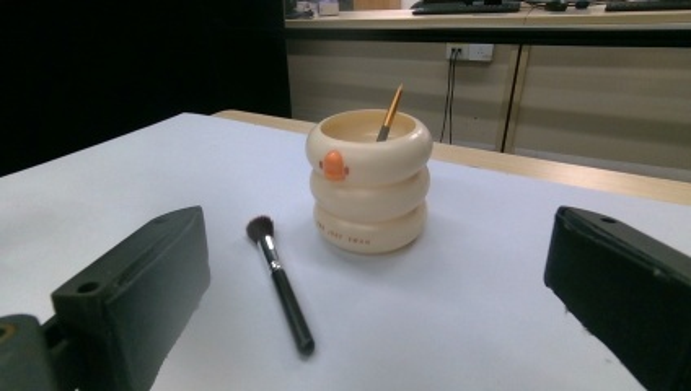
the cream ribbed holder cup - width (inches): 3.8
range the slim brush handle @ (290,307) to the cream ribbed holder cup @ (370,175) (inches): 4.2
